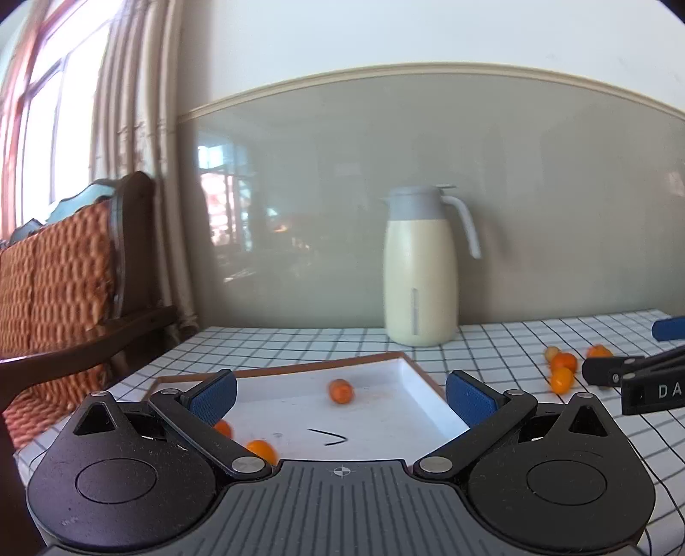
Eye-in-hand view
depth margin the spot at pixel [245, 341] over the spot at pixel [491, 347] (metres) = 0.121
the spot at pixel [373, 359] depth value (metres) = 0.411
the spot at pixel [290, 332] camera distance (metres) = 0.660
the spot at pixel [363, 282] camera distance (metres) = 0.675
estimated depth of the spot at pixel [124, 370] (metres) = 0.552
